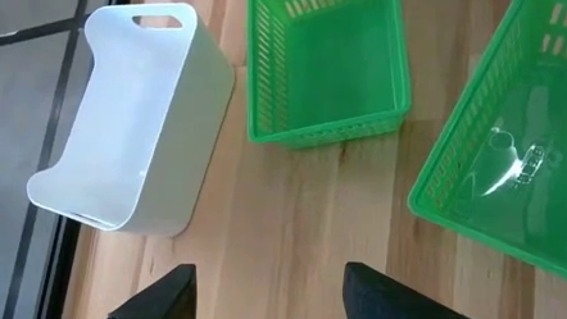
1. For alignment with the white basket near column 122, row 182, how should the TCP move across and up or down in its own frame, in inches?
left: 5.3 / down: 2.6
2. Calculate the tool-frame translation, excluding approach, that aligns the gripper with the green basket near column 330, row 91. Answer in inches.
right: 2.6 / up: 1.3
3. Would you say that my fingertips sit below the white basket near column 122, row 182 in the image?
yes
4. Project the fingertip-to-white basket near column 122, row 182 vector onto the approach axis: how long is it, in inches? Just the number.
12.9
